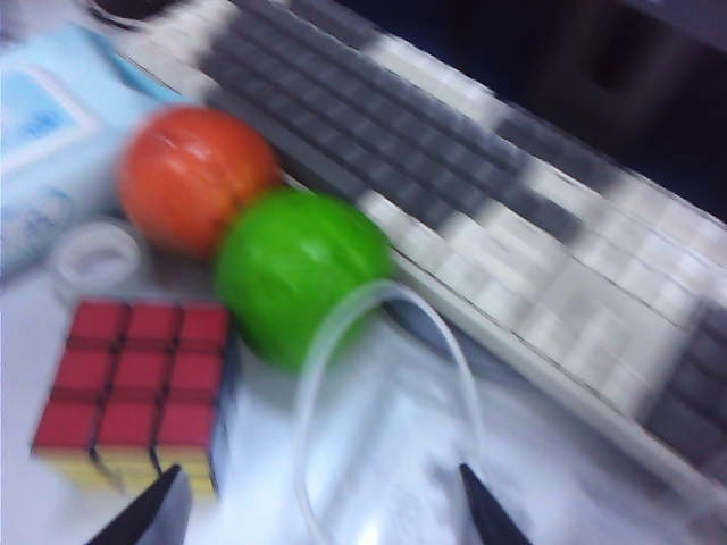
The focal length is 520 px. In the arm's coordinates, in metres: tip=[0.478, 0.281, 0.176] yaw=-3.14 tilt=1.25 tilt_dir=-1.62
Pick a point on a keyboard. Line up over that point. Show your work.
Keyboard: at (571, 266)
Going straight down, the gripper lands: below the image
Offset right in the image ≈ 0.123 m
Offset up in the image ≈ 0.141 m
Image right, in the arm's axes = (cos(yaw), sin(yaw)) = (cos(-3.14), sin(-3.14)) = (-1.000, -0.002)
Image up, in the arm's axes = (-sin(yaw), cos(yaw)) = (0.002, -1.000)
Move = offset right · image right + offset up · image up = 0.123 · (-1.000, -0.002) + 0.141 · (0.002, -1.000) = (-0.123, -0.141) m
Goal = tip + move = (0.478, 0.281) + (-0.123, -0.141) = (0.355, 0.140) m
Distance to move = √((-0.123)² + (-0.141)²) = 0.187 m
Already lined up (within 0.02 m)? 0.187 ≥ 0.02, so no
